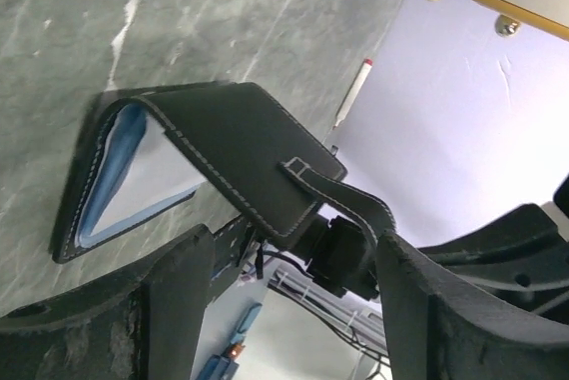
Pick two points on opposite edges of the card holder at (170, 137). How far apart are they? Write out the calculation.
Physical span ≈ 11.9 cm
Opposite edges: (69, 177), (335, 159)
Span in pixels = √((335 − 69)² + (177 − 159)²) = 267 px
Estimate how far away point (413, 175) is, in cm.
79.4
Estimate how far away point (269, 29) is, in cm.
26.2
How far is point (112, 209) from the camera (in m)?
0.188
